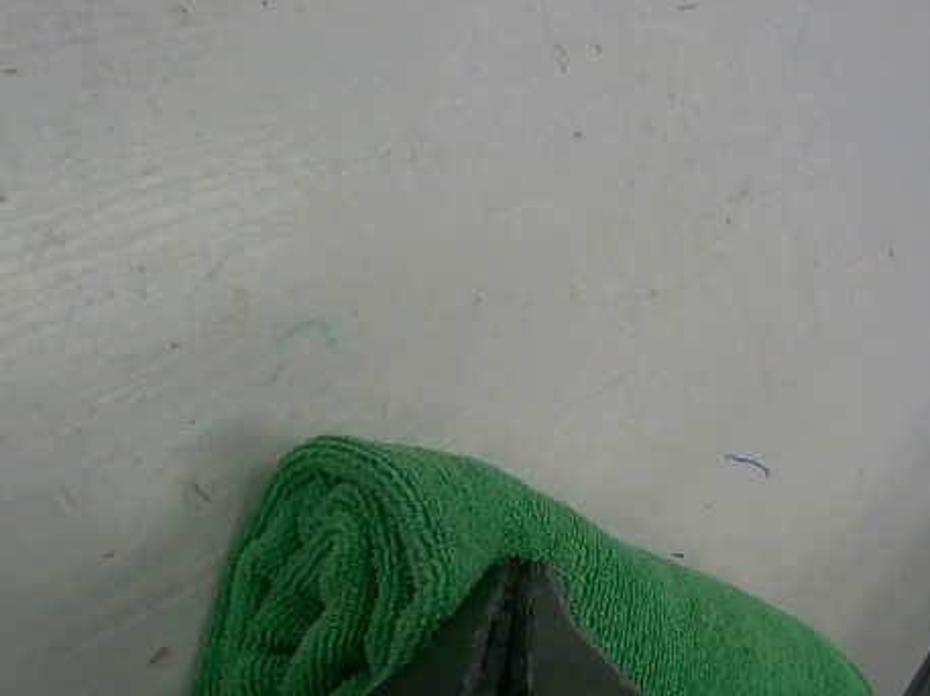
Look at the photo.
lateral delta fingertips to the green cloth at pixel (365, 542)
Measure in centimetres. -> left by 2.6cm
